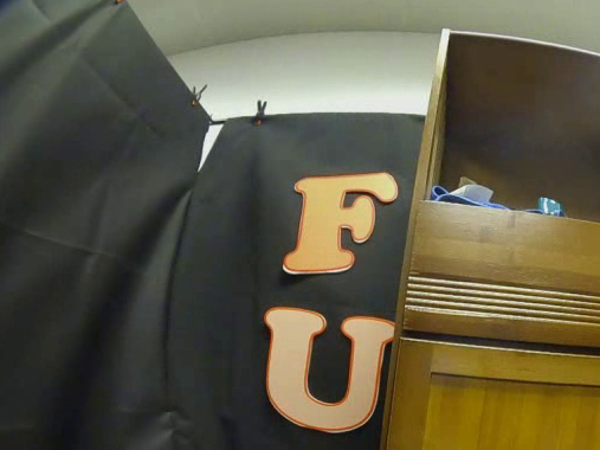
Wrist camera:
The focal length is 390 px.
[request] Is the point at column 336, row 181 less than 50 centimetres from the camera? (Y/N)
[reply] N
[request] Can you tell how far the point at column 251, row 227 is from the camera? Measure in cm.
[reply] 111.0 centimetres
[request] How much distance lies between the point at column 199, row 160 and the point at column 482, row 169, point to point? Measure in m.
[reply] 0.857 metres
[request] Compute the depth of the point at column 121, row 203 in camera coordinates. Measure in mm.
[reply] 859 millimetres
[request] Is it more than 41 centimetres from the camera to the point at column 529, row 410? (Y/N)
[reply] N
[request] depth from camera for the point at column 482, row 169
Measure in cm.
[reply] 84.7 centimetres
